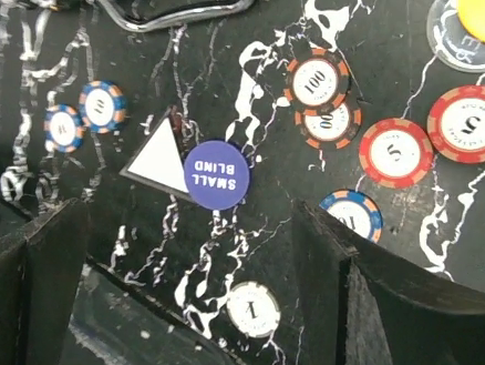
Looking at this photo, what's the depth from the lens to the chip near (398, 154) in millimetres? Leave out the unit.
268

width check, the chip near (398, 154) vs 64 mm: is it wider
No.

